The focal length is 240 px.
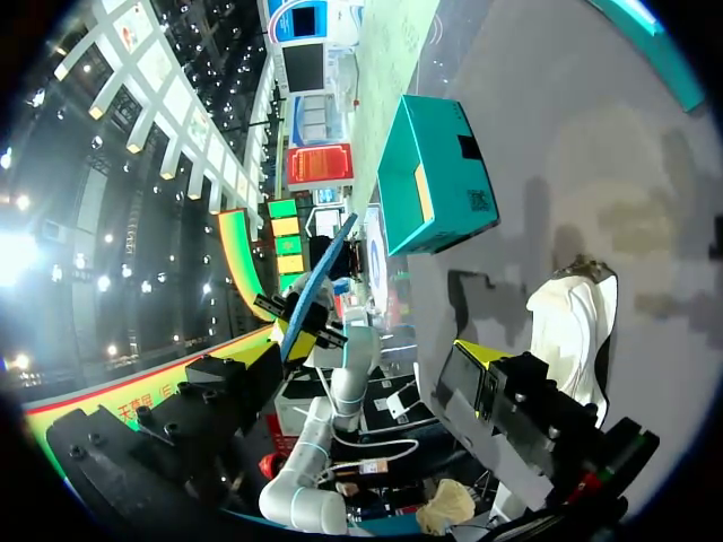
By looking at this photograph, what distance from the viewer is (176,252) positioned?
15.499ft

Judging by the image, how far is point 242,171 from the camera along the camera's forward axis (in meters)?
6.987

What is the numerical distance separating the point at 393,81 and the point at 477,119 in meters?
3.427

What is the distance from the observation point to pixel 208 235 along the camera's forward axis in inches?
234.96

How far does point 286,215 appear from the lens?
7.609m

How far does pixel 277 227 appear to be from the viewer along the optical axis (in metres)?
7.582

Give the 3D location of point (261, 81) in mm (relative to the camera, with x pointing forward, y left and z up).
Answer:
(6416, 3907, 6604)

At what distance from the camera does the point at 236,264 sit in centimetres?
682.7

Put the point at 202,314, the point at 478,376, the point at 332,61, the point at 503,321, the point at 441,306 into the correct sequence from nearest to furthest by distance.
1. the point at 478,376
2. the point at 503,321
3. the point at 441,306
4. the point at 332,61
5. the point at 202,314

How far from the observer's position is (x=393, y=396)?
2081 millimetres

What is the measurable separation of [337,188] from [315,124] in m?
2.285

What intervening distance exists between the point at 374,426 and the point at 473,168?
217.9cm

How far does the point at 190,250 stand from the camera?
525.4 centimetres

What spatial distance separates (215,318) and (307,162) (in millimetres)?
5682

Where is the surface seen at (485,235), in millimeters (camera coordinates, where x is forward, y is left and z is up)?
(454, -246, 51)

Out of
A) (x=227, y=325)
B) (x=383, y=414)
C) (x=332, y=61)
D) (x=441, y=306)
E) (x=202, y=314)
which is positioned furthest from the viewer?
(x=227, y=325)

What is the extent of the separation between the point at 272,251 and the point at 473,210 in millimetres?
7889

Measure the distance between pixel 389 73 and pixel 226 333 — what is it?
8.032 meters

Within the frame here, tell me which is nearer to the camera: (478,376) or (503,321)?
(478,376)

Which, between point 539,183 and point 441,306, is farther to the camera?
point 441,306

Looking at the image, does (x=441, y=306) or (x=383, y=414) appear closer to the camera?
(x=441, y=306)

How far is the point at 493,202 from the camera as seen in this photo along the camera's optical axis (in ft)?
1.314

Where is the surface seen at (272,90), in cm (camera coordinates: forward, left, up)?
(696.4, 359.7, 646.5)
